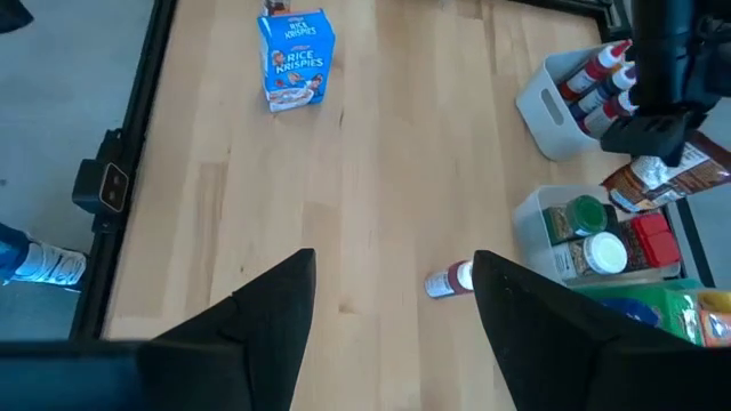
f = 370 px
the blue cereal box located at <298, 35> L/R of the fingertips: Left
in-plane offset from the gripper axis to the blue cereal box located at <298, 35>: Left by 8 centimeters, up by 8 centimeters
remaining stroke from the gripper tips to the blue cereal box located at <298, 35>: 32 centimeters
